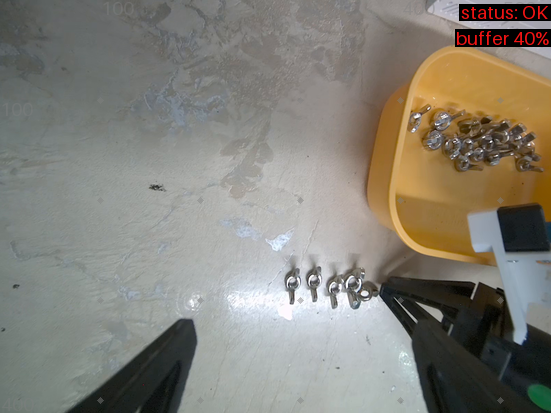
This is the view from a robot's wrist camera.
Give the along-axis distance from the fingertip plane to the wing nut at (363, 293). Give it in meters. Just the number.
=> 0.124
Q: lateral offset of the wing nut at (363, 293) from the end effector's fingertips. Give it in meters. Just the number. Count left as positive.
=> -0.062
